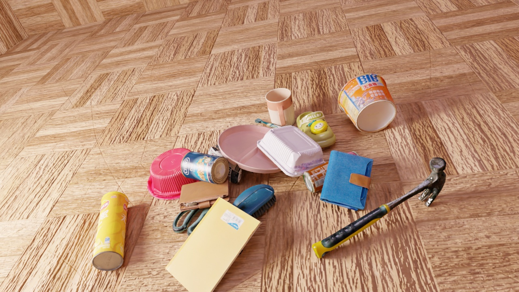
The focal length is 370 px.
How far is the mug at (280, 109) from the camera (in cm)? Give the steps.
Edge pixels: (277, 88), (283, 126)
Actual span ~ 12.1 cm
Span in the image = sqrt((283 - 277)**2 + (126 - 88)**2) = 38 px
Distance = focal length * actual span / span in the image = 370 * 12.1 / 38 = 117.8 cm
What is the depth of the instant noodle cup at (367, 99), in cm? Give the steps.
Edge pixels: (354, 77), (378, 131)
Actual span ~ 16.9 cm
Span in the image = sqrt((378 - 354)**2 + (131 - 77)**2) = 59 px
Distance = focal length * actual span / span in the image = 370 * 16.9 / 59 = 106.0 cm
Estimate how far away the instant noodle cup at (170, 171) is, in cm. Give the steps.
Edge pixels: (174, 148), (174, 199)
Actual span ~ 15.0 cm
Span in the image = 199 - 148 = 51 px
Distance = focal length * actual span / span in the image = 370 * 15.0 / 51 = 108.8 cm
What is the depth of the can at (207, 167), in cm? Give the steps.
Edge pixels: (181, 163), (228, 172)
Actual span ~ 13.0 cm
Span in the image = sqrt((228 - 181)**2 + (172 - 163)**2) = 48 px
Distance = focal length * actual span / span in the image = 370 * 13.0 / 48 = 100.2 cm
